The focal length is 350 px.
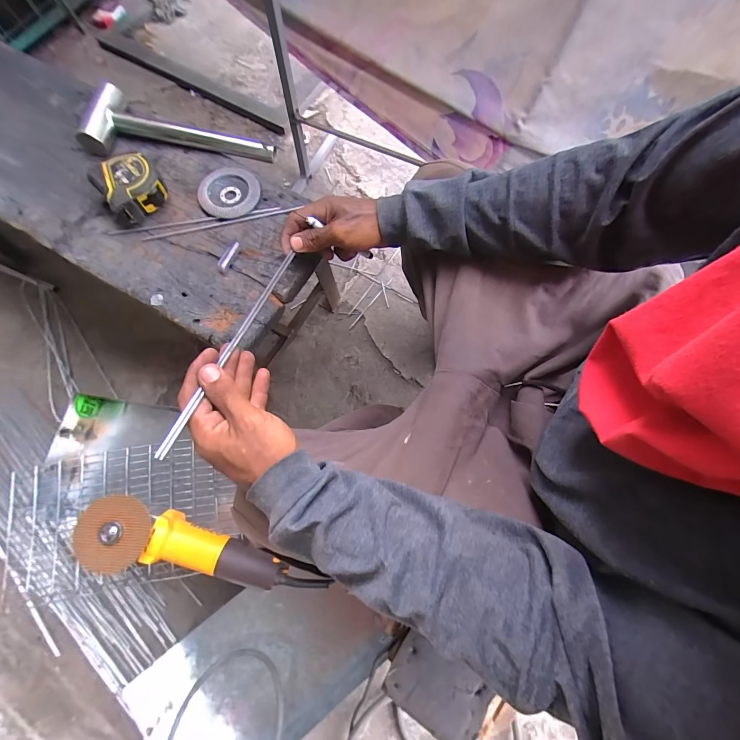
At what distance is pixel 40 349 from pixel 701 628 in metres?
1.124

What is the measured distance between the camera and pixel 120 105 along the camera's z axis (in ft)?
1.610

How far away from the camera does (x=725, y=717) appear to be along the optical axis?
0.455 feet

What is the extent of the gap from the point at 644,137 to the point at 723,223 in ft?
0.305

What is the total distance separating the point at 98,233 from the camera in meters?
0.461

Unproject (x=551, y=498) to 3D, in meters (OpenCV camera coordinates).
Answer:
(0.159, 0.112, 0.306)

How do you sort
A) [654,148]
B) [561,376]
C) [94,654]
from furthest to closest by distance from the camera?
1. [94,654]
2. [561,376]
3. [654,148]

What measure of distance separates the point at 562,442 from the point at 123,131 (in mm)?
684

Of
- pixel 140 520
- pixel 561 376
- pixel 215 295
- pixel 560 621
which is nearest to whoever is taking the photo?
pixel 560 621

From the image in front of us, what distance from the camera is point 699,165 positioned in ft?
0.832

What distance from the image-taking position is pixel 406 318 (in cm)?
88.1

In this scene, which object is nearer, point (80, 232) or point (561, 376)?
point (561, 376)

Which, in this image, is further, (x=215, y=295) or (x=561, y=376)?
(x=215, y=295)

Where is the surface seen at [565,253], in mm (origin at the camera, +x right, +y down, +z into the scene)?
(197, -117, 352)

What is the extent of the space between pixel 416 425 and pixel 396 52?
0.838 meters

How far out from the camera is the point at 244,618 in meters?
0.605

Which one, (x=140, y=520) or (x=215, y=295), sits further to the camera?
(x=140, y=520)

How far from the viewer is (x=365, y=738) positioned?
0.648m

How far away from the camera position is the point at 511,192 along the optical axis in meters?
0.341

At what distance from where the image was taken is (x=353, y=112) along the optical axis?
1.006m

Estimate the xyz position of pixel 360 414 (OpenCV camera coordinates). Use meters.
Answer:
(-0.016, 0.077, 0.602)

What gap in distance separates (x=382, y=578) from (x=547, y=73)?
86.7 centimetres

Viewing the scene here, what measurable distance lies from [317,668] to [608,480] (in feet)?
1.984
